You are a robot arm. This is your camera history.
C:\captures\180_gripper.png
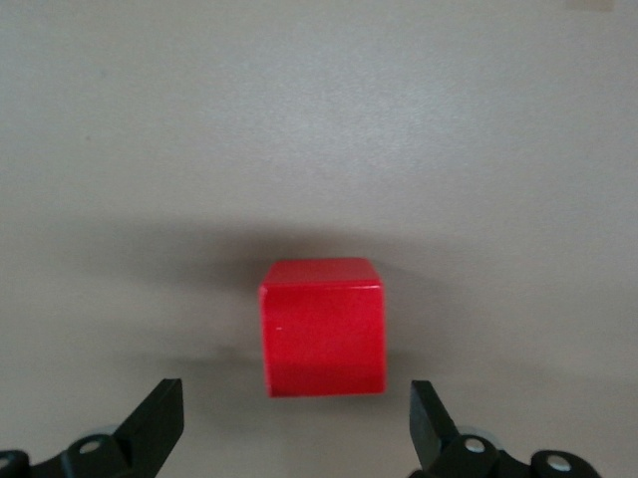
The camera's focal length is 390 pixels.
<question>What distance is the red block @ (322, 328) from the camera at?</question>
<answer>14.4cm</answer>
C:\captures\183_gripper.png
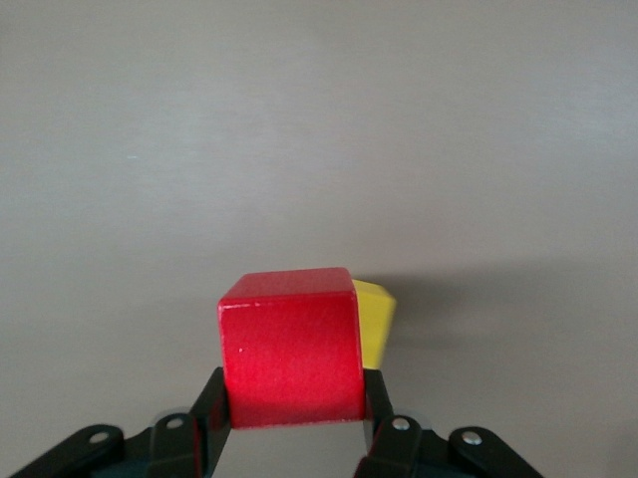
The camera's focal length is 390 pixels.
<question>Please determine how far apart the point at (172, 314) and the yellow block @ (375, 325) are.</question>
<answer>15.7cm</answer>
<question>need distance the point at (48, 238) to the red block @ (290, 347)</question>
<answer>25.7cm</answer>
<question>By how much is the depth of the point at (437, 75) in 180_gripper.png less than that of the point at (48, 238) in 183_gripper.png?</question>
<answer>11.0cm</answer>
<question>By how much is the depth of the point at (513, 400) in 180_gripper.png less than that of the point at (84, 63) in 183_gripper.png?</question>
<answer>6.9cm</answer>
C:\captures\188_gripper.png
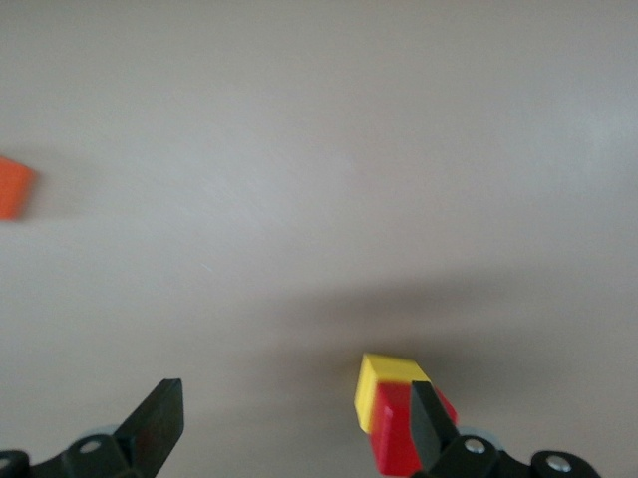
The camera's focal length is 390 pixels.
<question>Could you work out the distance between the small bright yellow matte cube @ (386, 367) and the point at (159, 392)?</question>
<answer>22.7cm</answer>
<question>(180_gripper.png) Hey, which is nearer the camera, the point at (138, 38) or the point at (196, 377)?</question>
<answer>the point at (138, 38)</answer>
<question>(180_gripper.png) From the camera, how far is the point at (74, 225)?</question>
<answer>19.0cm</answer>
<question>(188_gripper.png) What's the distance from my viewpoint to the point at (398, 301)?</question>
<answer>35.4cm</answer>
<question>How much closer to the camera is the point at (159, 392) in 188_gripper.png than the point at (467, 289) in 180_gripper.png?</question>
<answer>6.5cm</answer>
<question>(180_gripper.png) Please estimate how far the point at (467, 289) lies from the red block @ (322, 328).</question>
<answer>9.3cm</answer>
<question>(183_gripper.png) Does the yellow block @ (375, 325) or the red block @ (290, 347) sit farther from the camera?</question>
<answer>the yellow block</answer>
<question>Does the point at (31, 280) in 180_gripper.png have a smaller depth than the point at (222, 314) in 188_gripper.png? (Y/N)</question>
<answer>Y</answer>
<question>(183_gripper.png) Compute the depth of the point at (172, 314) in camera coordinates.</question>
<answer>29.9cm</answer>
